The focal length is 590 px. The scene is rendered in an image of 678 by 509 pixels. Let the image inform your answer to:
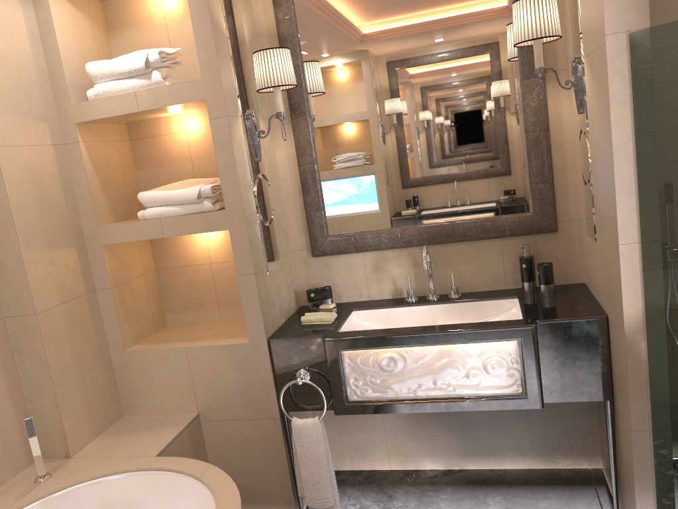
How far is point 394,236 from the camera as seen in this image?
2718 mm

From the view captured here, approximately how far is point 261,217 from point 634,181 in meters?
1.45

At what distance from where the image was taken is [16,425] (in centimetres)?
230

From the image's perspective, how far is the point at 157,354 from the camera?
102 inches

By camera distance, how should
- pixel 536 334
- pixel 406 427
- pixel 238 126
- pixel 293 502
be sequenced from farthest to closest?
pixel 406 427, pixel 293 502, pixel 238 126, pixel 536 334

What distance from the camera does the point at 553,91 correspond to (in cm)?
248

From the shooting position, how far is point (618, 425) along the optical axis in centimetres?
216

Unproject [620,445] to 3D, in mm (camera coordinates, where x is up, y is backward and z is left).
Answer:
(-703, -2161, -1037)

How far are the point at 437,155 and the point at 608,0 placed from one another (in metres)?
1.01

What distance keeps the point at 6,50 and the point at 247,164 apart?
0.99m

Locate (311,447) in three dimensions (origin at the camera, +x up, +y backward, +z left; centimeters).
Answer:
(-79, -241, 11)

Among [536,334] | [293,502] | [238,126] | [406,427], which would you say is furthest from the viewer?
[406,427]

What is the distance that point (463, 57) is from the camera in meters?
2.52

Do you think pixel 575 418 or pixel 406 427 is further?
pixel 406 427

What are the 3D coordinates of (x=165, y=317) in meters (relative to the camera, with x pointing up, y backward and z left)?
(-0.32, -2.99, 0.88)

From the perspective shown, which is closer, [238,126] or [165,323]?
[238,126]

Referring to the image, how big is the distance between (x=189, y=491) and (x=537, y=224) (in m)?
1.77

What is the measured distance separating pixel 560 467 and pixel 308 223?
163 centimetres

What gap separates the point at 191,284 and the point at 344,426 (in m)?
1.04

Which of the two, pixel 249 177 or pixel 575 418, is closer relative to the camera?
pixel 249 177

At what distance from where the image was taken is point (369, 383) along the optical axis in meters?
2.38

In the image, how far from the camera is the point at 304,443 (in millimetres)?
2418

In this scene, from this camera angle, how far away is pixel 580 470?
268 centimetres
